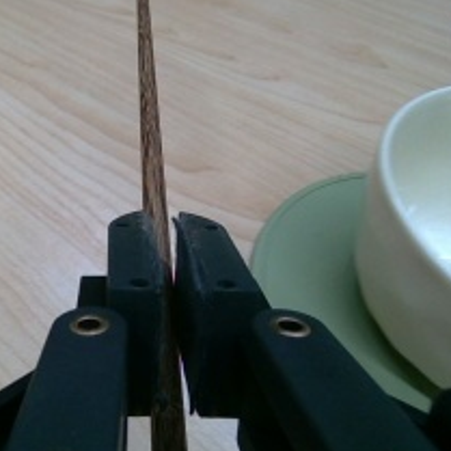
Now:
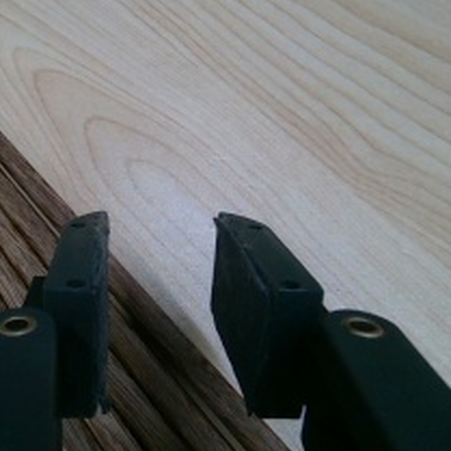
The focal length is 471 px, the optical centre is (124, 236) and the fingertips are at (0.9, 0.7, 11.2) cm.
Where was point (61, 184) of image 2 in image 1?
out of view
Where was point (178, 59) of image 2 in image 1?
out of view
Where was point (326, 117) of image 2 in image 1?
[80, 213]
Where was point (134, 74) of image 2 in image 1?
out of view
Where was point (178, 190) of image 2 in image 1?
out of view
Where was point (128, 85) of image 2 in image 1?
out of view
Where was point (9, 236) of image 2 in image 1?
out of view
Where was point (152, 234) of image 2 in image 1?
out of view
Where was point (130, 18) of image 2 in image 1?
out of view
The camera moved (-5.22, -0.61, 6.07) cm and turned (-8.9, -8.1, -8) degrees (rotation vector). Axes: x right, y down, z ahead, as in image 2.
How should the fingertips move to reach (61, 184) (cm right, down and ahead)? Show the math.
In image 1: out of view, so can't triangulate
Depth: about 14.1 cm
Right of the camera = (x - centre x) * depth / focal length = (61 - 124) * 14.1 / 471 = -1.9 cm
Down from the camera = (y - centre y) * depth / focal length = (184 - 236) * 14.1 / 471 = -1.6 cm
Offset = (right, down, depth) - fingertips = (-1.9, -1.6, 14.1) - (0.9, 0.7, 11.2) = (-2.8, -2.3, 2.9) cm
Between the fingers? no
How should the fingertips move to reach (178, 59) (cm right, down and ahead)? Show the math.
In image 1: out of view, so can't triangulate
Depth: about 16.7 cm
Right of the camera = (x - centre x) * depth / focal length = (178 - 124) * 16.7 / 471 = 1.9 cm
Down from the camera = (y - centre y) * depth / focal length = (59 - 236) * 16.7 / 471 = -6.3 cm
Offset = (right, down, depth) - fingertips = (1.9, -6.3, 16.7) - (0.9, 0.7, 11.2) = (1.0, -7.0, 5.5) cm
Between the fingers? no
